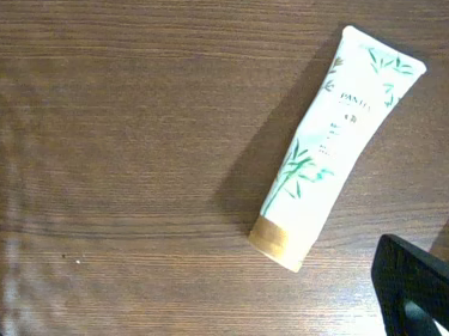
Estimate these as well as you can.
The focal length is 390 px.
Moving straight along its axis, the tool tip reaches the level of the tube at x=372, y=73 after 0.248 metres.
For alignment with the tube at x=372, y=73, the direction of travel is right.
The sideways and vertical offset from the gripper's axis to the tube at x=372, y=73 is 0.163 metres to the right and 0.037 metres down.
